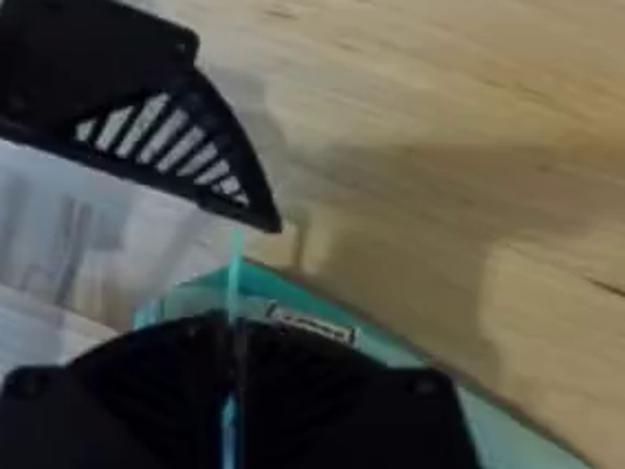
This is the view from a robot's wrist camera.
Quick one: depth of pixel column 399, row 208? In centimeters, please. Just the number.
32.9
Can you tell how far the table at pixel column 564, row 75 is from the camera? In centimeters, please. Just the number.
32.9
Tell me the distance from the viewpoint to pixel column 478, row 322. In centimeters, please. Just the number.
32.7
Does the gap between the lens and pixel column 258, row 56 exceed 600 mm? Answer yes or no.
no
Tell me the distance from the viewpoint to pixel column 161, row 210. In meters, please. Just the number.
0.330
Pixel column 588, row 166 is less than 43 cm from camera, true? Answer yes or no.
yes
